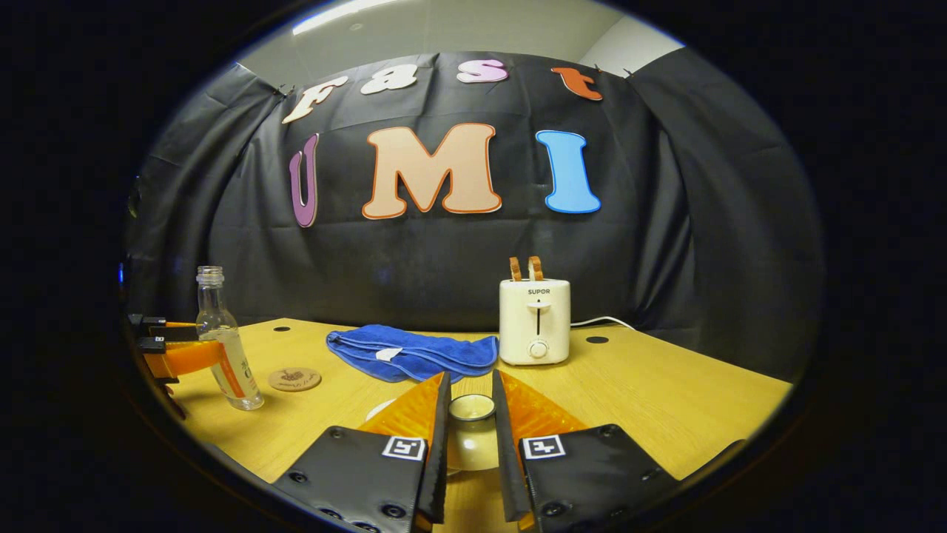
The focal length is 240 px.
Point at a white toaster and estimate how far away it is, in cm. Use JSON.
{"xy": [535, 320], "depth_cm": 39.8}
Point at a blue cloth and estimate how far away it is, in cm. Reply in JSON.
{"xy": [414, 354], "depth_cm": 39.0}
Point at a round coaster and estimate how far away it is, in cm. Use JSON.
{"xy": [294, 378], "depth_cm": 24.7}
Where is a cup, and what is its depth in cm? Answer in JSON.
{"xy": [472, 433], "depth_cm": 8.8}
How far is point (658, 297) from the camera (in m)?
0.573
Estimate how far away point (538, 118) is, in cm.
59.8
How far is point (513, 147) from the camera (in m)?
0.598
